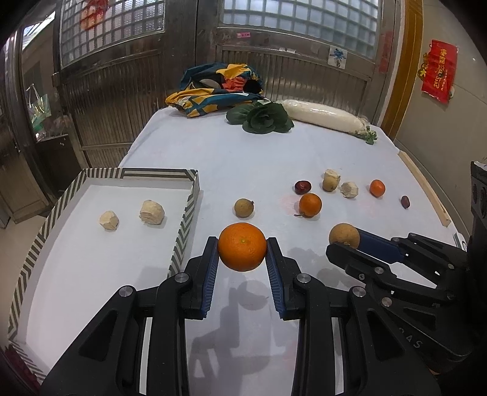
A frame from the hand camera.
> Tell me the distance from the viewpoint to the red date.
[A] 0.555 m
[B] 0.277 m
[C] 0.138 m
B
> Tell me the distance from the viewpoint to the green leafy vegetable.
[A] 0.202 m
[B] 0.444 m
B
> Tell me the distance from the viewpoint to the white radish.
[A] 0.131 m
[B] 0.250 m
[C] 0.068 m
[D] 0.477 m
D
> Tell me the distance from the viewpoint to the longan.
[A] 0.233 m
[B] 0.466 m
A
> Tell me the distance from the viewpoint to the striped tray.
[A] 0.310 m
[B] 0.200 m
B
